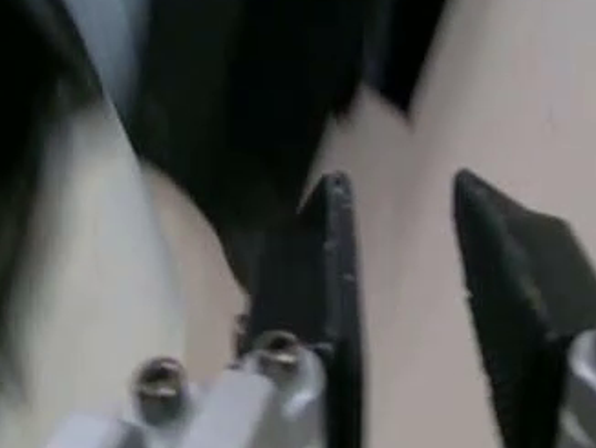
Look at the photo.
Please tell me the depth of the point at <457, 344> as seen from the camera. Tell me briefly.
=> Close to 386 millimeters.
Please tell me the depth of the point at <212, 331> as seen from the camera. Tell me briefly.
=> Close to 445 millimeters.
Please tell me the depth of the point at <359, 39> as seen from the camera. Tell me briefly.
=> Close to 335 millimeters.
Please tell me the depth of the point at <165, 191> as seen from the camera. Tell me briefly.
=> Close to 438 millimeters.
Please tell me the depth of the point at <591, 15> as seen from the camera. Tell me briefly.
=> Close to 342 millimeters.
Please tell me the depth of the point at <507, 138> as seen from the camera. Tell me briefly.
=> Close to 365 millimeters.
